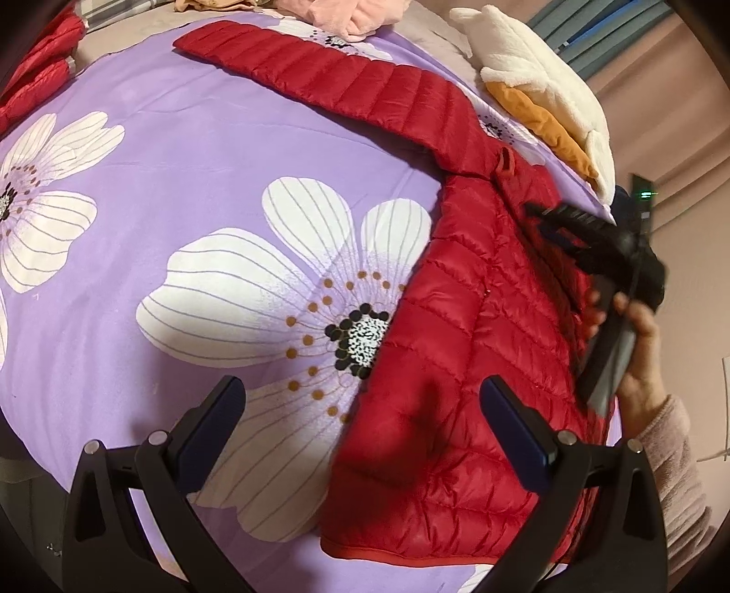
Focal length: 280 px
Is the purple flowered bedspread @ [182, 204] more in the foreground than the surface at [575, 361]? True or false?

True.

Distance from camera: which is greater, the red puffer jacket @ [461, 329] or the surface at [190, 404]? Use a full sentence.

Between the red puffer jacket @ [461, 329] and the surface at [190, 404], the one lying at greater depth is the red puffer jacket @ [461, 329].

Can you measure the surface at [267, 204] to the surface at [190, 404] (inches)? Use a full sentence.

A straight line from the surface at [267, 204] to the surface at [190, 404] would be 5.0 in long.

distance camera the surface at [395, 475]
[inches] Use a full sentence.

From the lens, the surface at [395, 475] is about 4.6 in away.

